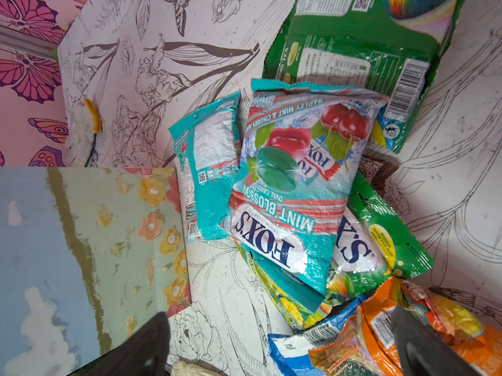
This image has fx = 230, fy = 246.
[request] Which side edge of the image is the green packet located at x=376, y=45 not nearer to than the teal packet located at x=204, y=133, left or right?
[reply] Left.
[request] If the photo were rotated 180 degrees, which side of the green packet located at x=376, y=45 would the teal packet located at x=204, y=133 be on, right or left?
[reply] Right.
